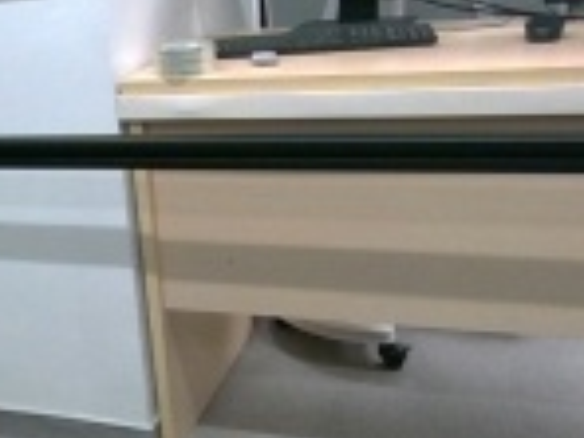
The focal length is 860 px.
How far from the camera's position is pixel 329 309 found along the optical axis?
1508 millimetres

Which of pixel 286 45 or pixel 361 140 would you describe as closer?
pixel 361 140

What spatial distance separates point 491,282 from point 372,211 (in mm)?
214

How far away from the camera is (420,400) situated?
1875 mm

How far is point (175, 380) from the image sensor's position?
1649mm

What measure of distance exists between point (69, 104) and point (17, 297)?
1.336 feet

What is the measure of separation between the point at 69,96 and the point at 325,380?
903 millimetres

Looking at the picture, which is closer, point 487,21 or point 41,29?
point 41,29

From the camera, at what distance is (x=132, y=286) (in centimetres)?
153.5

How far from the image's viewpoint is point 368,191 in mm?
1414

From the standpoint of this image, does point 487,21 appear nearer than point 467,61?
No

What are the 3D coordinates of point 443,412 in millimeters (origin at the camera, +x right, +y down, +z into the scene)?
(306, 402, 1829)

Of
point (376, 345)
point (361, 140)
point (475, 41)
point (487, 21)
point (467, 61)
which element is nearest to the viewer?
point (361, 140)

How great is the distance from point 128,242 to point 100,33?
363mm

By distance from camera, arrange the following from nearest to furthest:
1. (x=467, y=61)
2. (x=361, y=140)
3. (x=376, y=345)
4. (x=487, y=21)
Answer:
(x=361, y=140) → (x=467, y=61) → (x=487, y=21) → (x=376, y=345)

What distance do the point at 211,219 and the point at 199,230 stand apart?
33 millimetres

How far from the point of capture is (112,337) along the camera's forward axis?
5.165 feet

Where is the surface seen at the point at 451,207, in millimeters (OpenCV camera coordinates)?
(236, -15, 1395)

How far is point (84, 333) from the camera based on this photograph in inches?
62.28

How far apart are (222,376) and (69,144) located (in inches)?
36.63

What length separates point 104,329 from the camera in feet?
5.156

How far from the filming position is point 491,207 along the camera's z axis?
54.41 inches

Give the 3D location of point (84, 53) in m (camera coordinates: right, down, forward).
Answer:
(-0.340, -0.271, 1.397)
